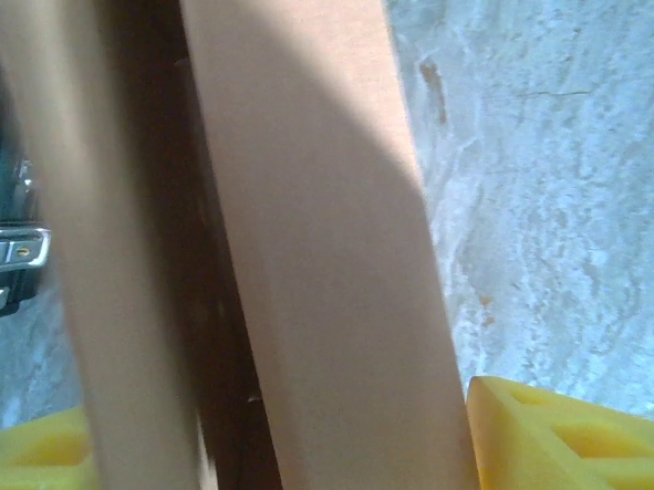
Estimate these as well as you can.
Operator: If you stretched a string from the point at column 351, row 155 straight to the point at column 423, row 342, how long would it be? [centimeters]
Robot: around 3.1cm
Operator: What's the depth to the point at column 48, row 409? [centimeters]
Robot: around 26.5cm
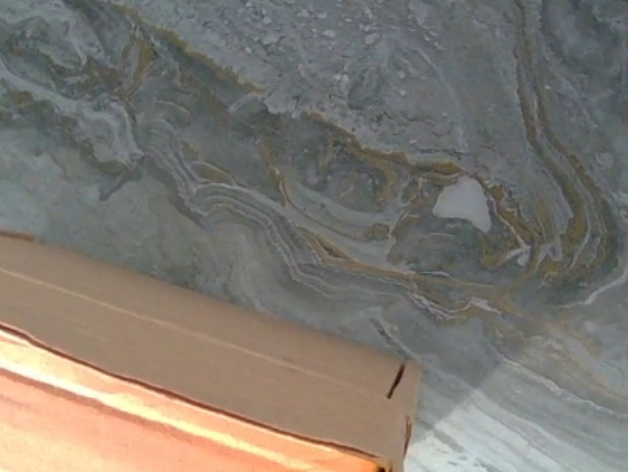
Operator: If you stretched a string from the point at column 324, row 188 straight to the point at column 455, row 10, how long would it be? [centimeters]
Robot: around 8.4cm
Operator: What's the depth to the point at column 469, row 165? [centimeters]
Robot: around 22.0cm
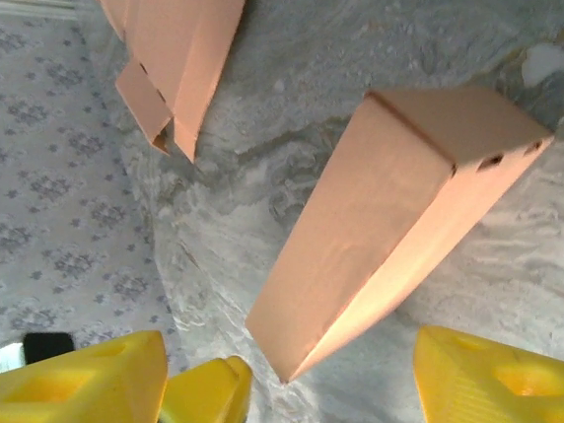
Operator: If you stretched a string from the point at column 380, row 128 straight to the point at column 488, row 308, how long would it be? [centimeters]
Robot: around 15.0cm
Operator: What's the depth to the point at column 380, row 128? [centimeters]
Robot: around 12.6cm
